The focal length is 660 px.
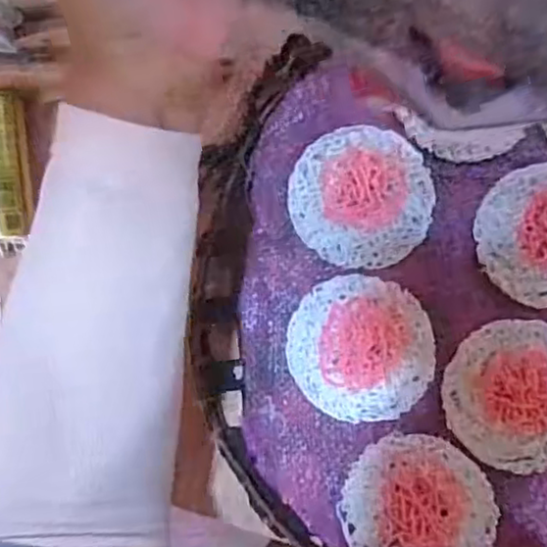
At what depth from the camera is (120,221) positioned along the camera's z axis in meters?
0.25

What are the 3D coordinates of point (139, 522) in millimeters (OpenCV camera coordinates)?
(-56, 104, 274)

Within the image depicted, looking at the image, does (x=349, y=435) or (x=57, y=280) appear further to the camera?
(x=349, y=435)

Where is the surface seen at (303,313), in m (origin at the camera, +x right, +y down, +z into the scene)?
(0.017, 0.023, 0.379)

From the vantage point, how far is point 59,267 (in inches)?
9.75

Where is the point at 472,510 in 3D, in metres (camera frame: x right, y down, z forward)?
(0.106, 0.127, 0.365)

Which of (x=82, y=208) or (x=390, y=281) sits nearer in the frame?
(x=82, y=208)

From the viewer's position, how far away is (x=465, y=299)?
38.8 centimetres

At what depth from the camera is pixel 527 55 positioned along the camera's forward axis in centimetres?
20.5

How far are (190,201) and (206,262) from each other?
11.1 cm

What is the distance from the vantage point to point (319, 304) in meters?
0.38

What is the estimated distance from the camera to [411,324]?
37.7 centimetres

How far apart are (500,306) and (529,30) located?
0.21 metres

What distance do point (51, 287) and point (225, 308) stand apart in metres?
0.14

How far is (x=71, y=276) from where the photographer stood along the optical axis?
0.815 feet

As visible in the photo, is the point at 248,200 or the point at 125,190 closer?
the point at 125,190

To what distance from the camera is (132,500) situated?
27.1 cm

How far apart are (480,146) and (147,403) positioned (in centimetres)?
24.2

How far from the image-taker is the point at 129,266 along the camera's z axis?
25.8 centimetres

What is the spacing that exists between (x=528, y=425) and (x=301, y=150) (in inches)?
7.75

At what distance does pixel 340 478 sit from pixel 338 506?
0.048 ft
